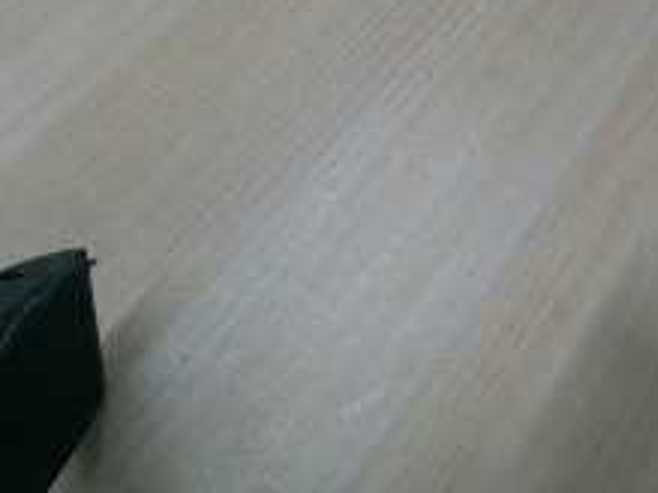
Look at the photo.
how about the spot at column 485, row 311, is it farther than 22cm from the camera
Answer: No
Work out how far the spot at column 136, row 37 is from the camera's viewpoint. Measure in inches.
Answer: 5.7in
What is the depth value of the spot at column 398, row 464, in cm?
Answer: 10.2cm
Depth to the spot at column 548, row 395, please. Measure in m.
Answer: 0.106m
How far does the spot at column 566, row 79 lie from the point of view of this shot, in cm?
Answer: 13.6cm
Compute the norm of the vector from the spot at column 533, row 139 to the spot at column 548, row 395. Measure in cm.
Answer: 5.1cm
